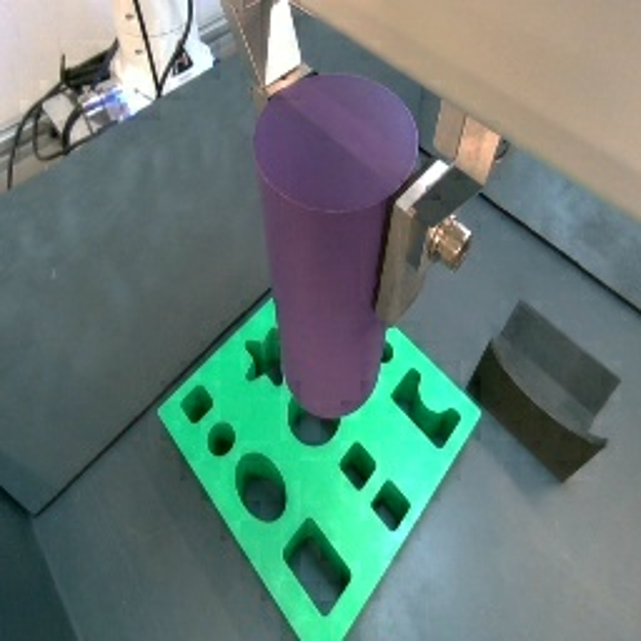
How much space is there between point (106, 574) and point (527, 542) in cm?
40.6

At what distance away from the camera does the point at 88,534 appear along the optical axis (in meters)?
0.382

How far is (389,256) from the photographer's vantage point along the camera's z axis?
0.120 meters

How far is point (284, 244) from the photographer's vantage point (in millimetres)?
119

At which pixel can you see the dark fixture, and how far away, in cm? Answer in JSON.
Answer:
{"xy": [544, 384], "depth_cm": 45.7}

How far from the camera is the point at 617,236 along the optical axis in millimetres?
543

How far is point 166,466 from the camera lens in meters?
0.414

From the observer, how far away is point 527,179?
0.607m

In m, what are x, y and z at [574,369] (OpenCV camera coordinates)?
(0.301, 0.040, 0.447)

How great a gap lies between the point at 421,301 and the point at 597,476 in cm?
23.8

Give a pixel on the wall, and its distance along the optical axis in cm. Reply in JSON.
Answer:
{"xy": [38, 43], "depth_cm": 69.9}

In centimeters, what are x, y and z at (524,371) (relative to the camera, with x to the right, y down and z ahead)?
(25.2, 4.3, 46.5)

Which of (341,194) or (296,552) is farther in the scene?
(296,552)

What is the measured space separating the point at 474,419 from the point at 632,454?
194 millimetres

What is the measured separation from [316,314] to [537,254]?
1.759ft

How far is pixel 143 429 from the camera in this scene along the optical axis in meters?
0.434

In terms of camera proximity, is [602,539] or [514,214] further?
[514,214]

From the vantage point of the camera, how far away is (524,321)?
46.9 centimetres

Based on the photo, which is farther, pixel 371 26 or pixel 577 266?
pixel 577 266

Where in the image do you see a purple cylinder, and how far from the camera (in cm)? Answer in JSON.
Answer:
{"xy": [326, 254], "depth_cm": 11.4}

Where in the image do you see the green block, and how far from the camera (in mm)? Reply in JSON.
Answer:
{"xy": [224, 429], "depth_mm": 391}
